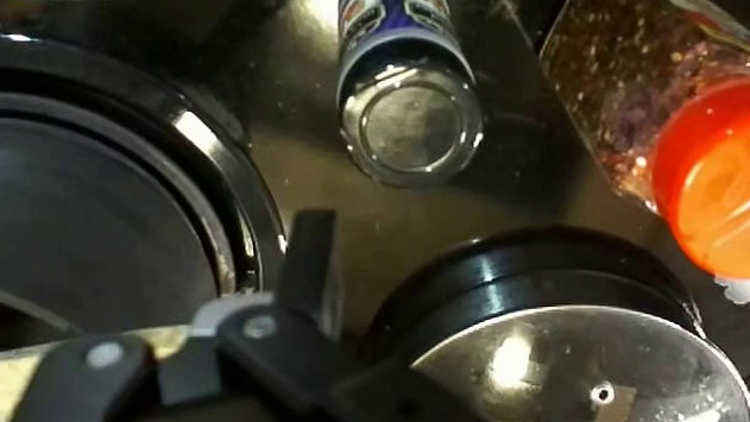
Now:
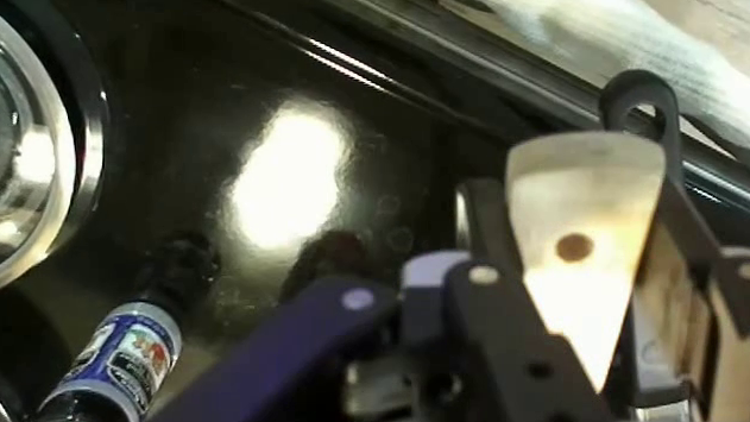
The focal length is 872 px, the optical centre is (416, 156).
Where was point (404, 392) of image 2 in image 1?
on the gripper
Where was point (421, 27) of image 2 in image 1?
out of view
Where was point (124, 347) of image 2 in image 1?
out of view
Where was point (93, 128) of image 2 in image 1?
out of view
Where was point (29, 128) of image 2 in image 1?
out of view
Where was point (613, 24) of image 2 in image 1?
out of view
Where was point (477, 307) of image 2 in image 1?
on the gripper
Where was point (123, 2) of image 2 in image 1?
out of view
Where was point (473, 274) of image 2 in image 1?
on the gripper
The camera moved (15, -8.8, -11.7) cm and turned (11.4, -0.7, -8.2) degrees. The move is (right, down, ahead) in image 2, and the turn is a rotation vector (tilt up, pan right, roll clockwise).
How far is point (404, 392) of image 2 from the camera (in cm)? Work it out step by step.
Match in image 1: it moves with the camera, so can't triangulate
Estimated depth ~ 11.9 cm
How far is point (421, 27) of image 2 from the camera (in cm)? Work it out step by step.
Match in image 1: out of view, so can't triangulate
Estimated depth ~ 46.6 cm
